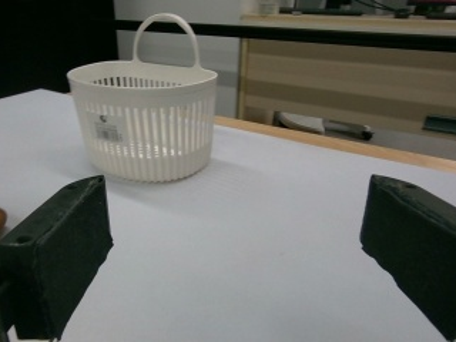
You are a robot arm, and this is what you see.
Please work out how wide the basket at <146, 103> is. Measure in centimetres.
Roughly 14.5 cm.
I'd like the distance from the camera to the handle at <157, 17>. Measure in centimetres.
Roughly 34.2 cm.
What's the as-the-crow-flies distance from the handle at <157, 17> to the basket at <146, 103>? Measure in centimetres.
Roughly 12.9 cm.
Camera distance of the basket at <146, 103>? Measure in centimetres.
Roughly 27.4 cm.
